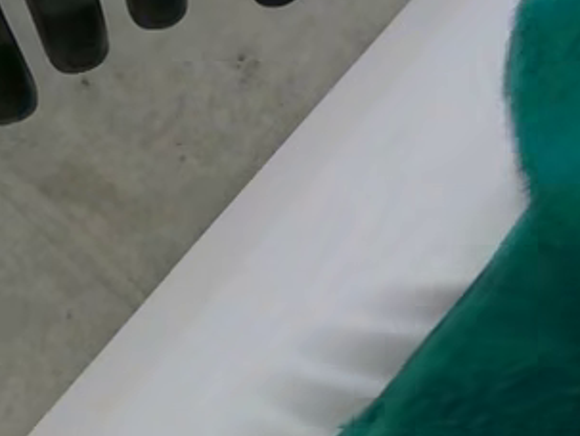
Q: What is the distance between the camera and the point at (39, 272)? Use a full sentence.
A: The point at (39, 272) sits 58.4 centimetres from the camera.
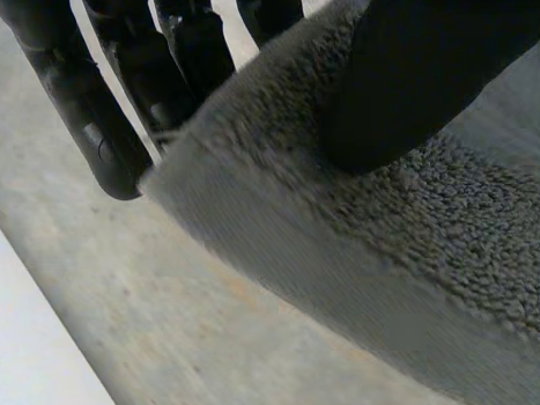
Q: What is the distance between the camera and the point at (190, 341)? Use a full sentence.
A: The point at (190, 341) sits 57.6 centimetres from the camera.
